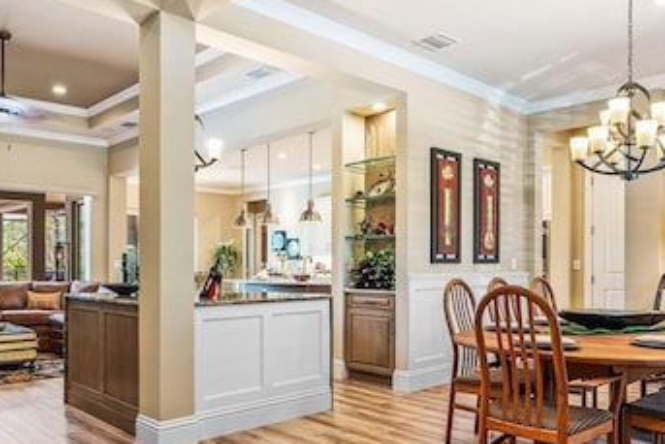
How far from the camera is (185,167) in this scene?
3.49 m

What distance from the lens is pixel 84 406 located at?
13.2 feet

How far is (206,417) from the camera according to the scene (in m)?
3.51

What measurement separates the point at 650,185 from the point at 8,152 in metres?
7.77

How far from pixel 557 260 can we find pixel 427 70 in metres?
3.60

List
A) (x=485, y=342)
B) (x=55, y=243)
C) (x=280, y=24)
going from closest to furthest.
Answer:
(x=485, y=342)
(x=280, y=24)
(x=55, y=243)

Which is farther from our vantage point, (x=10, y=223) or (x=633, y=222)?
(x=10, y=223)

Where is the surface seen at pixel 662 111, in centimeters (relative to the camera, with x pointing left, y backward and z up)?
(-219, -433, 73)

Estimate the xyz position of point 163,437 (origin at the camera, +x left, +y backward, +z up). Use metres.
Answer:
(1.00, -3.23, -1.28)

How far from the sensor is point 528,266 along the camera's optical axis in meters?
6.87

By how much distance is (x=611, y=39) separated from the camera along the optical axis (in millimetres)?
5247

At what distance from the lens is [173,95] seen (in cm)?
347

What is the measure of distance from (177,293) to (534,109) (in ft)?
16.5

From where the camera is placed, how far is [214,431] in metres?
3.55

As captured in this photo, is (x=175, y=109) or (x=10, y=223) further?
(x=10, y=223)

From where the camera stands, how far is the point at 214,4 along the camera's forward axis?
3465mm

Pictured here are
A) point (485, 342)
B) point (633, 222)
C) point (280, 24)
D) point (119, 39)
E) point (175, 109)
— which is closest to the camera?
point (485, 342)

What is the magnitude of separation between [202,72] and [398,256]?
8.84 ft

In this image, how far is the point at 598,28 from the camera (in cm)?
500

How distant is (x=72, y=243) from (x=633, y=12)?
810 cm

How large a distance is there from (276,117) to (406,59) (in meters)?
1.62

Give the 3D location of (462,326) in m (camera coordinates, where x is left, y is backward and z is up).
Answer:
(-0.88, -4.15, -0.74)

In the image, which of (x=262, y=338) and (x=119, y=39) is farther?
(x=119, y=39)
